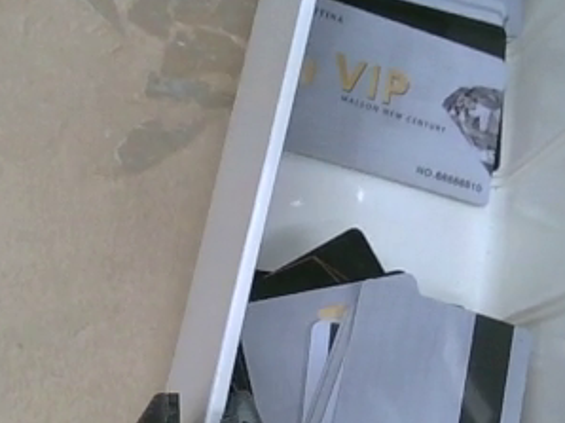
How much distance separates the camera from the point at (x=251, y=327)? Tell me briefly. The point at (x=251, y=327) sits about 0.187 meters away.
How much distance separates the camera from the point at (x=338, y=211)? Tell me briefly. The point at (x=338, y=211) sits about 0.242 meters away.
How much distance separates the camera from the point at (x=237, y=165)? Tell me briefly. The point at (x=237, y=165) sits about 0.176 meters away.
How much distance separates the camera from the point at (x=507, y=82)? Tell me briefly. The point at (x=507, y=82) sits about 0.275 meters away.
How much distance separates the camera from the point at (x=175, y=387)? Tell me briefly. The point at (x=175, y=387) sits about 0.176 meters away.
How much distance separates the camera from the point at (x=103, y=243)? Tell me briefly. The point at (x=103, y=243) sits about 0.214 meters away.
